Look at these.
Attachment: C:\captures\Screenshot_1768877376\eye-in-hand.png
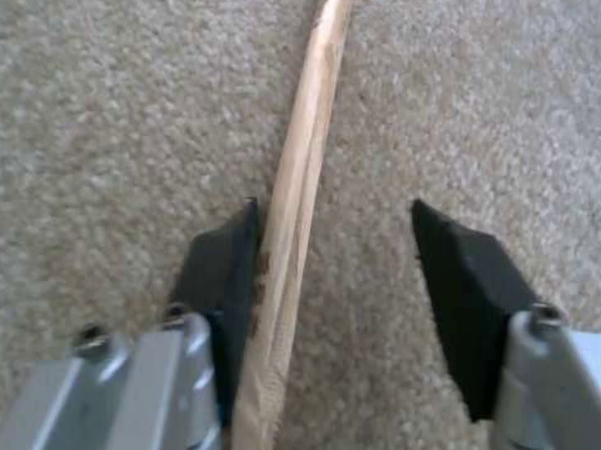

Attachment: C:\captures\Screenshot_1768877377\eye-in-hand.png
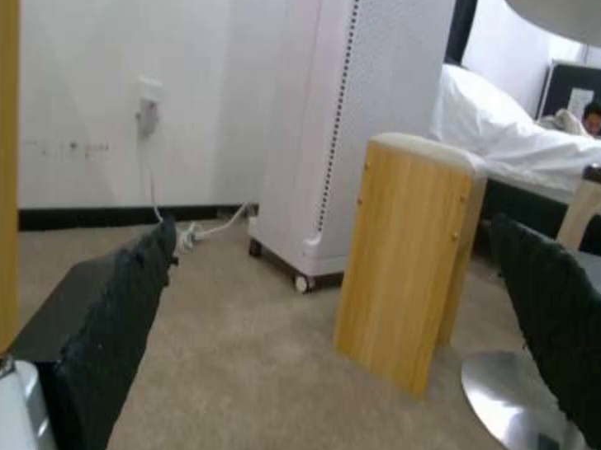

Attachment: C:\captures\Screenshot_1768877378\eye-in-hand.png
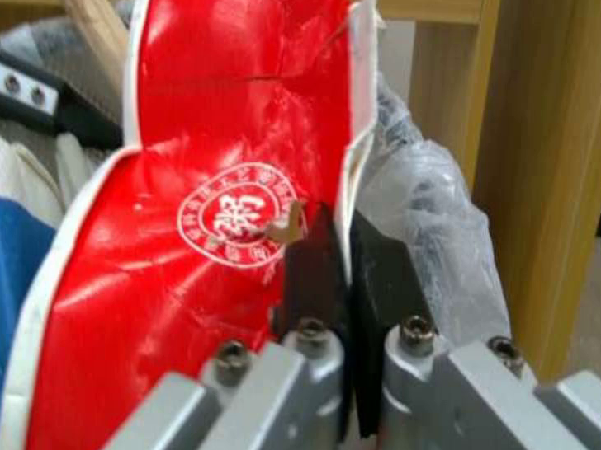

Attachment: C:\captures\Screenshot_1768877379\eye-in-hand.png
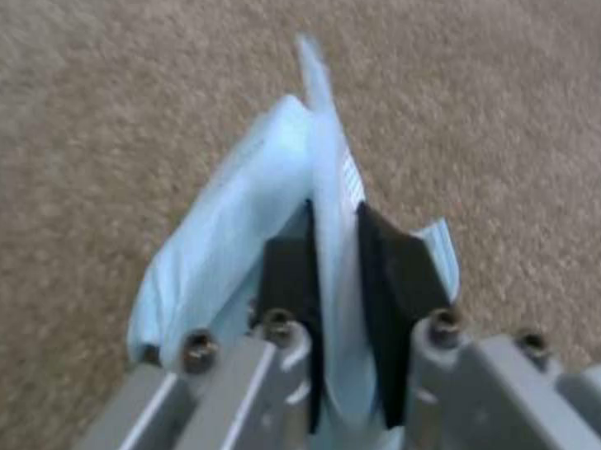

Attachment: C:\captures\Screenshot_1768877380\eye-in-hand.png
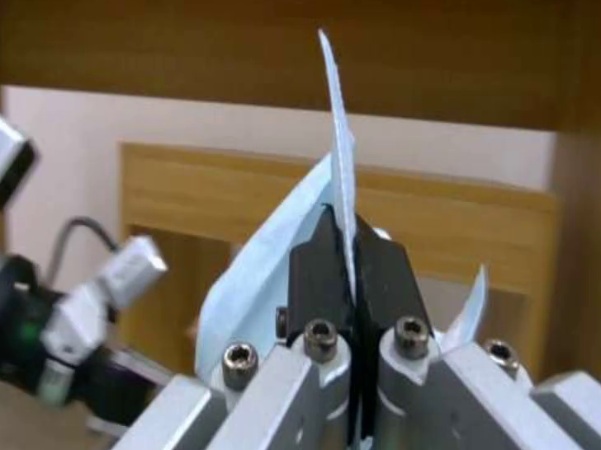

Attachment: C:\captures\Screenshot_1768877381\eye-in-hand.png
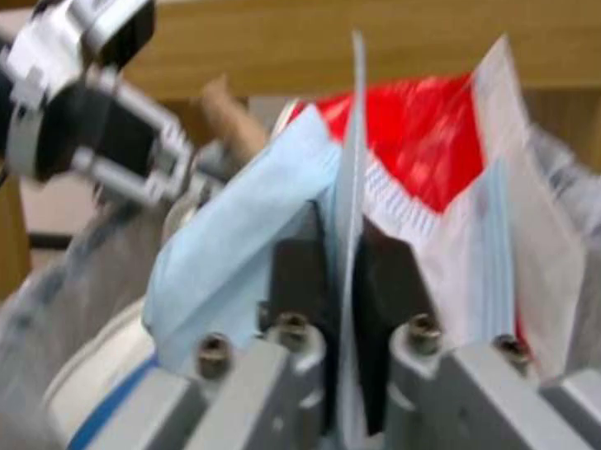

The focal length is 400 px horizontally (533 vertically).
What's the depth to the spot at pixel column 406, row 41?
About 43.9 centimeters.

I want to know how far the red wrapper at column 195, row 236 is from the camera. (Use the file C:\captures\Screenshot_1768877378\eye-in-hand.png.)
About 14.0 centimeters.

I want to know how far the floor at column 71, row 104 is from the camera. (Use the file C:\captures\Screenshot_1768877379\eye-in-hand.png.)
About 16.2 centimeters.

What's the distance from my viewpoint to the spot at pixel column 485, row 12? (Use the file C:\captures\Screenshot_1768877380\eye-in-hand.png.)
About 70.8 centimeters.

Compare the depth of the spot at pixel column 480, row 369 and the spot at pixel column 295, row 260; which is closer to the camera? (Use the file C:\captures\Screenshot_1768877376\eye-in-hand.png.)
The spot at pixel column 480, row 369.

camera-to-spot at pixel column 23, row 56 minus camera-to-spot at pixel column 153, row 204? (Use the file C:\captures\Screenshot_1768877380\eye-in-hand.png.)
About 37.6 centimeters.

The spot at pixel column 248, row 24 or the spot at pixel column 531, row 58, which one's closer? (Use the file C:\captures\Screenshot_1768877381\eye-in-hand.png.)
The spot at pixel column 531, row 58.

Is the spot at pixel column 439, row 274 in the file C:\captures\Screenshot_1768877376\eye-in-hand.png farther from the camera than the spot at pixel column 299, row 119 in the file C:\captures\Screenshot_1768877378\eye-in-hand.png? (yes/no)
No.

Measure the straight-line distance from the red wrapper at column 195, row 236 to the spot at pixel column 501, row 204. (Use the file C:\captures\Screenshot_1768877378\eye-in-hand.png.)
About 54.6 centimeters.

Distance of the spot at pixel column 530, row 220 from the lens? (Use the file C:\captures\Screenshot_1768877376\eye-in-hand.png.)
About 16.3 centimeters.

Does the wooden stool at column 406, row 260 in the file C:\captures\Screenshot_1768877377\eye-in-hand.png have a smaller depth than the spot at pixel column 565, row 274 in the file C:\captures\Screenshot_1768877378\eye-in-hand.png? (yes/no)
No.

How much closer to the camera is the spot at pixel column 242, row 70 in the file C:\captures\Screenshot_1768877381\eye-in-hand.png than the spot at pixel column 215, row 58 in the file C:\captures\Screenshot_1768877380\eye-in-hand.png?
34.9 centimeters.

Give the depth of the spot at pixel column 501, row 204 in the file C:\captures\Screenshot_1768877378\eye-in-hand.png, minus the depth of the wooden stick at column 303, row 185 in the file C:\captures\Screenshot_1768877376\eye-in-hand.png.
44.3 centimeters.

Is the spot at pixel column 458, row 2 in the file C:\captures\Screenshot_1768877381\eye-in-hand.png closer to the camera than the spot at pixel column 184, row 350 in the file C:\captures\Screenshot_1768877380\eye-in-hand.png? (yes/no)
Yes.

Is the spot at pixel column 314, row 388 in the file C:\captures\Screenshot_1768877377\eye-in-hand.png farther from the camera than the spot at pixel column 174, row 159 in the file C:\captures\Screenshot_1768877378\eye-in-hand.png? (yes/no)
Yes.

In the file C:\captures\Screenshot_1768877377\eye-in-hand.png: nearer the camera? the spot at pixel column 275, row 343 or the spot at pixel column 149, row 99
The spot at pixel column 275, row 343.

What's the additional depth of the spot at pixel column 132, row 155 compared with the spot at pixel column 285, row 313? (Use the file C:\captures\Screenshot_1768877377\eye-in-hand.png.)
About 27.4 centimeters.

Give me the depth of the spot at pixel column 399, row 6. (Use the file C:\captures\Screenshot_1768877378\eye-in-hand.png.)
About 39.7 centimeters.

